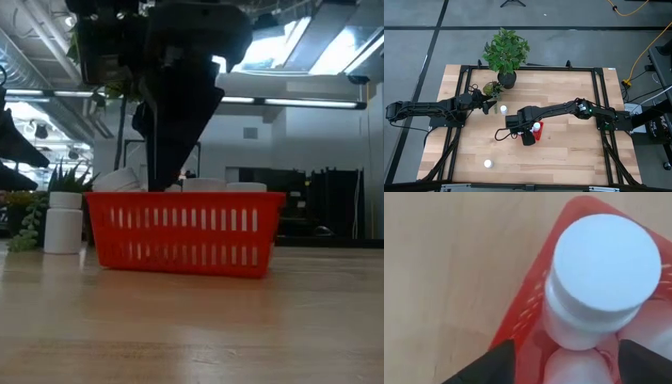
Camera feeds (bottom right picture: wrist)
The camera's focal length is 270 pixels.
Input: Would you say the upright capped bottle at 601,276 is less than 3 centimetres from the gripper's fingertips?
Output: nope
